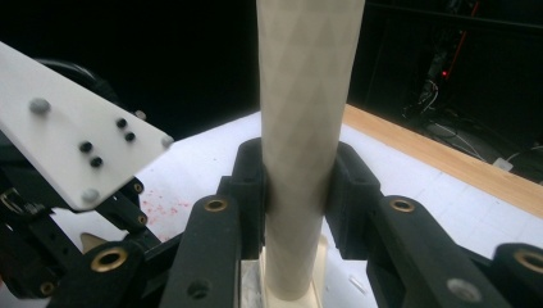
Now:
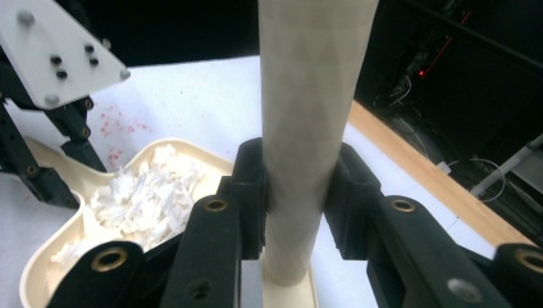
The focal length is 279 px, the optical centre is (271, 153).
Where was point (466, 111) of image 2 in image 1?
[508, 98]
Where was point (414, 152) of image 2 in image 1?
[475, 162]
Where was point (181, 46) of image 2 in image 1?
[203, 110]
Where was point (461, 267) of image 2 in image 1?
on the gripper
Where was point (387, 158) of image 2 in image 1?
[449, 178]
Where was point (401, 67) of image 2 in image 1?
[421, 73]
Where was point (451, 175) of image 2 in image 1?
[514, 170]
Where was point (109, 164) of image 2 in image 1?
hidden
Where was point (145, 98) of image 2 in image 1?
[181, 174]
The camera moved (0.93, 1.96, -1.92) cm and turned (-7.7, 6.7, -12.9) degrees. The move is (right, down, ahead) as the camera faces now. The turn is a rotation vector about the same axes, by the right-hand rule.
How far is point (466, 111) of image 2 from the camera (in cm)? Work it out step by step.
Match in image 1: (508, 98)
Lens distortion: small
With the camera's turn undone = (508, 98) rotated by (7.7, -6.7, 12.9) degrees = (471, 113)
Shift in x = 471 - 466 = 5 px, too small to triangulate
Depth by eye ≈ 152.5 cm
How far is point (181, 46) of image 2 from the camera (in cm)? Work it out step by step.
Match in image 1: (203, 110)
Lens distortion: small
With the camera's turn undone = (203, 110) rotated by (7.7, -6.7, 12.9) degrees = (181, 49)
Shift in y = 49 - 46 = 3 px, too small to triangulate
Depth by eye ≈ 88.5 cm
